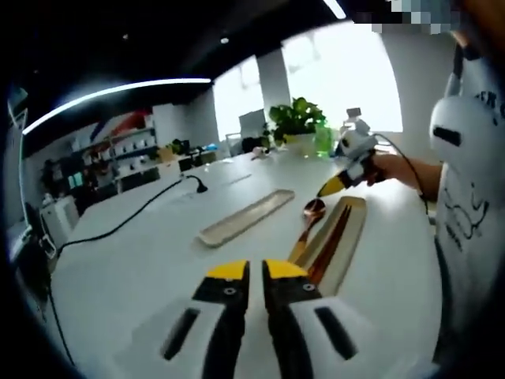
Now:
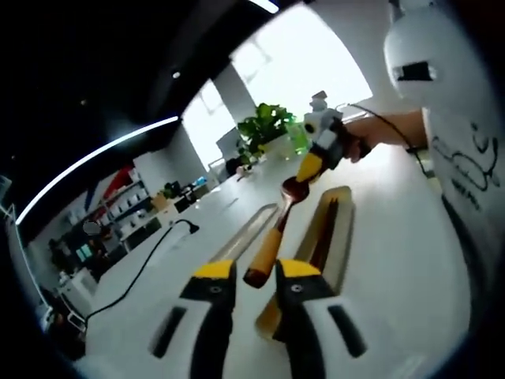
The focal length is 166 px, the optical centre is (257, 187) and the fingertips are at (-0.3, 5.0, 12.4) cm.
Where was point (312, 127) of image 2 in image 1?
[347, 142]
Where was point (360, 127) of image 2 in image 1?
[386, 162]
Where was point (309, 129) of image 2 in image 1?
[344, 144]
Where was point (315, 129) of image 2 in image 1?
[349, 144]
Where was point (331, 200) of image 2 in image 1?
[346, 207]
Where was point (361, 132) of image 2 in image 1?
[385, 166]
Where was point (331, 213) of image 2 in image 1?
[342, 219]
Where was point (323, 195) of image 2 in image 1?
[341, 200]
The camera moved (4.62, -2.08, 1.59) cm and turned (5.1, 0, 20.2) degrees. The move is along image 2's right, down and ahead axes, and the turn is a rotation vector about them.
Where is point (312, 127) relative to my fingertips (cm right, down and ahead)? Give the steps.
Match in image 1: (347, 142)
Lens distortion: too large to triangulate
Depth by eye ≈ 28.7 cm
Right of the camera ≈ 10.4 cm
Down from the camera ≈ -11.5 cm
From the fingertips = (right, down, depth) − fingertips = (10.4, -11.5, 28.7) − (-0.3, 5.0, 12.4) = (10.7, -16.5, 16.3) cm
If I closed now, would that point be between the fingertips? no
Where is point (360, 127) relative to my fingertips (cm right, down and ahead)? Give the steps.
Match in image 1: (386, 162)
Lens distortion: too large to triangulate
Depth by eye ≈ 23.7 cm
Right of the camera ≈ 18.4 cm
Down from the camera ≈ -10.7 cm
From the fingertips = (right, down, depth) − fingertips = (18.4, -10.7, 23.7) − (-0.3, 5.0, 12.4) = (18.7, -15.7, 11.3) cm
If I closed now, would that point be between the fingertips? no
